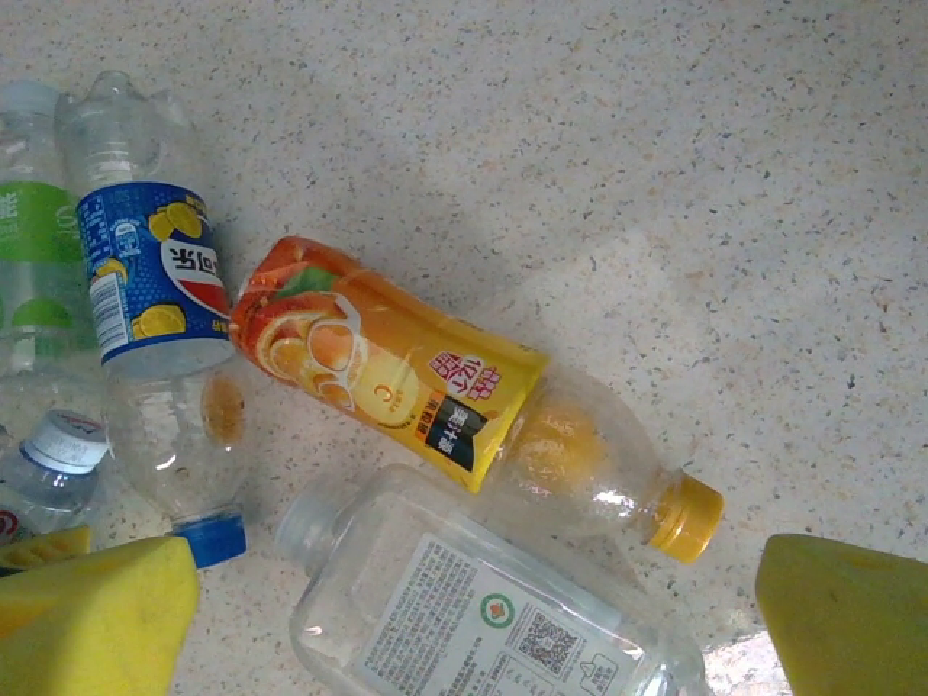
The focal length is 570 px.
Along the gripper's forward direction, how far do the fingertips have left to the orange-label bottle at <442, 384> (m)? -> 0.114m.
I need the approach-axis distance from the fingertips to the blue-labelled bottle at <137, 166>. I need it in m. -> 0.202m.
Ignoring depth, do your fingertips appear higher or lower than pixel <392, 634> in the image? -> Higher.
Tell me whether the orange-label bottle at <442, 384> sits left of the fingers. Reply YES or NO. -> YES.
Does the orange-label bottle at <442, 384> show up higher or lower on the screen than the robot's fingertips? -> Higher.
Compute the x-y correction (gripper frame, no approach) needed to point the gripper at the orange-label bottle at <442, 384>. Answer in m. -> Left: 0.010m, then down: 0.030m.
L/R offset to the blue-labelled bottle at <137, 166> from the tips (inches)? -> Left: 6.1in.
